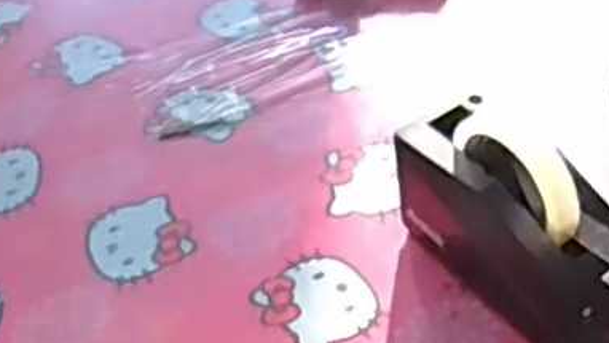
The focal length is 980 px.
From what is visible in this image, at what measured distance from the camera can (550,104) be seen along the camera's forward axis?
0.799 m

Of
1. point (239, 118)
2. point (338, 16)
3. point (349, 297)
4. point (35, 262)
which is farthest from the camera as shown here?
point (338, 16)

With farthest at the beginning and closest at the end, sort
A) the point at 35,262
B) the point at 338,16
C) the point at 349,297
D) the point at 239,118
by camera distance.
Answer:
the point at 338,16 → the point at 239,118 → the point at 35,262 → the point at 349,297

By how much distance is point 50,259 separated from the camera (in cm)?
74.2

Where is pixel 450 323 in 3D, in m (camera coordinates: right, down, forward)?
(0.096, 0.099, 0.645)

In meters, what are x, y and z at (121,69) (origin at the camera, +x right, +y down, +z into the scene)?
(-0.167, -0.094, 0.914)

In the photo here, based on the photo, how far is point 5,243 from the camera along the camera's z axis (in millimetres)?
763

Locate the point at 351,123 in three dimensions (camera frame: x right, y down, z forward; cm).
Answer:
(3.9, -4.0, 81.0)

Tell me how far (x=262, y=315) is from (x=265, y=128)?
194 millimetres

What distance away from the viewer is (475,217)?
61.3 centimetres

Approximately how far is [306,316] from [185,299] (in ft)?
0.289

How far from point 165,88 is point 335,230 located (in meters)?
0.244

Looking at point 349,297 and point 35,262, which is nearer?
point 349,297

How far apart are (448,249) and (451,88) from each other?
0.713ft

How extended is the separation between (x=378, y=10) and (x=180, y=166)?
0.867ft

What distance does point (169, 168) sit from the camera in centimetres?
79.5

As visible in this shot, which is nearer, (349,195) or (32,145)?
(349,195)

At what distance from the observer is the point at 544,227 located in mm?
585

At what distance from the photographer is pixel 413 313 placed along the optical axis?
655 mm

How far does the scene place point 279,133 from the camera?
80.7 centimetres

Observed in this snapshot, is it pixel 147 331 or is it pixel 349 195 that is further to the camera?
pixel 349 195

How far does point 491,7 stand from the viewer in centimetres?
90.8

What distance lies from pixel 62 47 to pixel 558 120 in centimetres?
47.5
